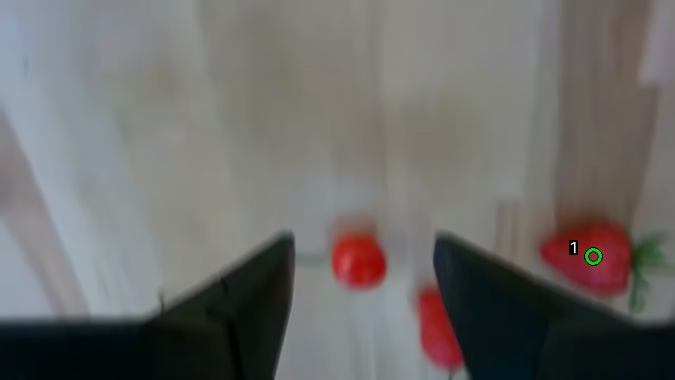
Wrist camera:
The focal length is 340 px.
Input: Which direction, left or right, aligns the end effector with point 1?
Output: right
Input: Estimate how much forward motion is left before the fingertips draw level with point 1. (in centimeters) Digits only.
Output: 3.7
